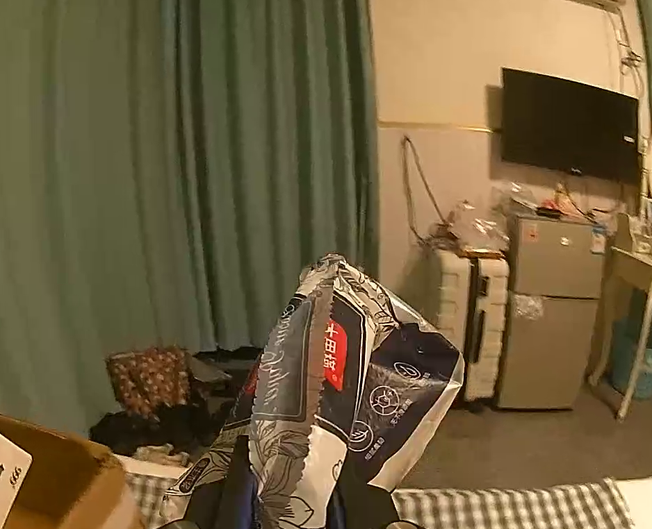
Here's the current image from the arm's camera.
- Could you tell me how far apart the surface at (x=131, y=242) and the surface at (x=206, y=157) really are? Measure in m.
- 0.60 metres
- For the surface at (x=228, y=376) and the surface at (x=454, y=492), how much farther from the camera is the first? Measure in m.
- 1.44 metres
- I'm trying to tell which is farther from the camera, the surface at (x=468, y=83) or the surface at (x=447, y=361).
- the surface at (x=468, y=83)
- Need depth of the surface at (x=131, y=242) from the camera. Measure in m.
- 1.60 metres
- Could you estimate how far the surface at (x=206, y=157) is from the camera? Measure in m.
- 1.97 metres
